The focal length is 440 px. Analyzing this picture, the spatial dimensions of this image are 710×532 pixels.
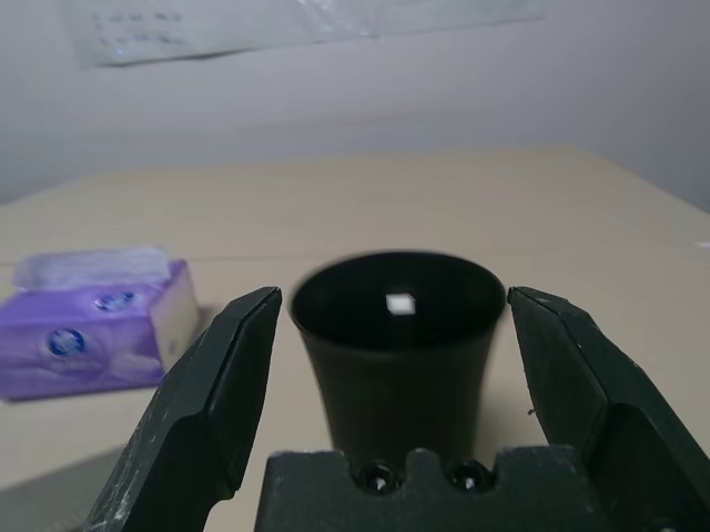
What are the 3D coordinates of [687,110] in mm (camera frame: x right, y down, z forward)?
(977, -452, 1268)

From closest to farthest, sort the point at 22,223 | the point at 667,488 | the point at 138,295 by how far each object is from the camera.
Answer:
the point at 667,488 → the point at 138,295 → the point at 22,223

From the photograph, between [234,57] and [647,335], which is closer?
[647,335]

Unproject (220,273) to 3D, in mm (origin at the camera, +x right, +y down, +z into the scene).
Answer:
(-147, 8, 498)

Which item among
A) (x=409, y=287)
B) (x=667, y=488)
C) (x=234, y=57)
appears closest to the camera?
(x=667, y=488)

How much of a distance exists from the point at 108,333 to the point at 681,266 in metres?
0.49

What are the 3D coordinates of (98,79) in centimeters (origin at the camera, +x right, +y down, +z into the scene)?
(-77.6, -57.5, 134.1)

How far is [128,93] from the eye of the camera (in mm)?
1350

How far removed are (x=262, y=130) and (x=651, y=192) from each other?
1.06 meters

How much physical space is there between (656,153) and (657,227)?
1.06m

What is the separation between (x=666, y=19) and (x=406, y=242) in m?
1.18

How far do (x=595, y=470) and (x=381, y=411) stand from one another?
0.265 feet

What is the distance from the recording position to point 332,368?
156 millimetres

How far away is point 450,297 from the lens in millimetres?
199

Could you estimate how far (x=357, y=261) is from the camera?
20.8cm

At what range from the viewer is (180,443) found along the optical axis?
0.249 ft

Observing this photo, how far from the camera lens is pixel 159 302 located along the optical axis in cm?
31.2

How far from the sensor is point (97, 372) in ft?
1.00

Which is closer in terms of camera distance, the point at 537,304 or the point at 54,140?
the point at 537,304

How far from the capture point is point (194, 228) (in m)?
0.66

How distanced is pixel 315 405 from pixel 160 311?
0.423ft

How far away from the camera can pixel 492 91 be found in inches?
49.59

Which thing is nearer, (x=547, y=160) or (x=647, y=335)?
(x=647, y=335)
